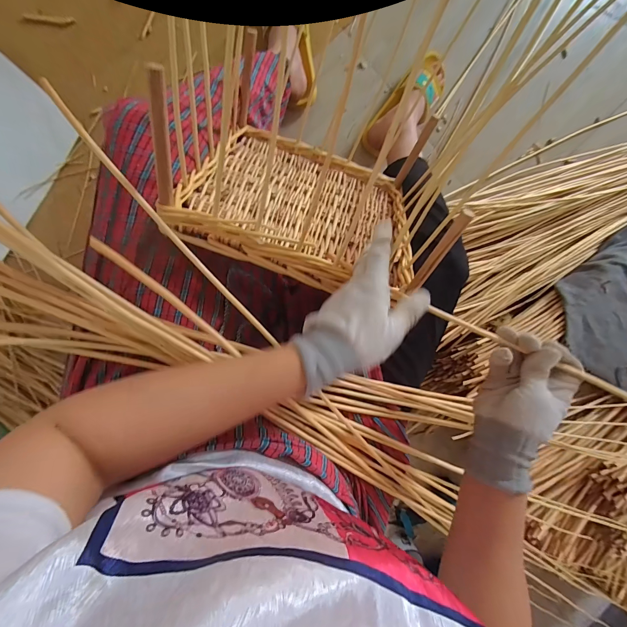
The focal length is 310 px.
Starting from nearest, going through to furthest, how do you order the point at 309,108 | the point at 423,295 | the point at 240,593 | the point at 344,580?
the point at 240,593, the point at 344,580, the point at 423,295, the point at 309,108

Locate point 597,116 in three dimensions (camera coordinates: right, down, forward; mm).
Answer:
(711, -493, 782)

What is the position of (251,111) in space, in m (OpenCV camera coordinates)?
(-0.104, -0.341, 0.527)

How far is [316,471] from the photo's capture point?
331mm

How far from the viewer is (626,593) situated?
0.777m

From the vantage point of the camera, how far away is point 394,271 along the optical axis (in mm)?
440

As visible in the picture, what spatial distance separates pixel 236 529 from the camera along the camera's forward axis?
6.93 inches

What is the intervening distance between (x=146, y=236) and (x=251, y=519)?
31.1 cm

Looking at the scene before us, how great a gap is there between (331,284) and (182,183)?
8.29 inches

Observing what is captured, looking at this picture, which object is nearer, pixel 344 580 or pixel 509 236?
pixel 344 580

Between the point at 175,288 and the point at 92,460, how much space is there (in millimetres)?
205

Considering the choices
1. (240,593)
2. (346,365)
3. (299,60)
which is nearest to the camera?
(240,593)

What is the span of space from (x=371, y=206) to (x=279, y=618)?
0.526 m

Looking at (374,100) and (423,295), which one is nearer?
(423,295)

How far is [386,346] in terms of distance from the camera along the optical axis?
0.293 meters

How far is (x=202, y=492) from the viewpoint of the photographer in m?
0.193

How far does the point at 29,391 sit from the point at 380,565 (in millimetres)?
784

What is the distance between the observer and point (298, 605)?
0.146m

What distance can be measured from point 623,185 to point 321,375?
99.4 cm

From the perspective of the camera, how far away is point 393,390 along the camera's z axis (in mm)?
423

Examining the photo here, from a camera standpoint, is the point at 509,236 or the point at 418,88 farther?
the point at 509,236

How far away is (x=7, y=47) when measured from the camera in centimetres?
59.9

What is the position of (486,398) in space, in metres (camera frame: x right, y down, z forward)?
(0.202, 0.099, 0.366)
